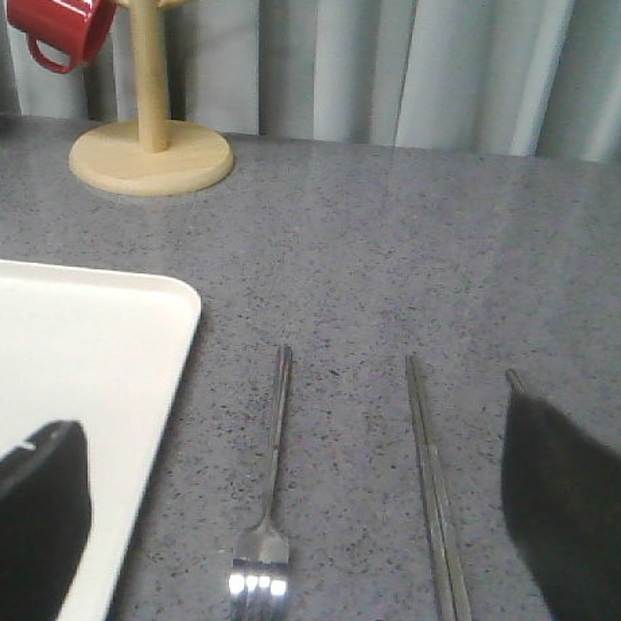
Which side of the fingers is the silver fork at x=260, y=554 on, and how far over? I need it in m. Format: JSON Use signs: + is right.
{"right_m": -0.016}
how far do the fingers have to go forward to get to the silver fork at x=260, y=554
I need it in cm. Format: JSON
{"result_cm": 14.0}
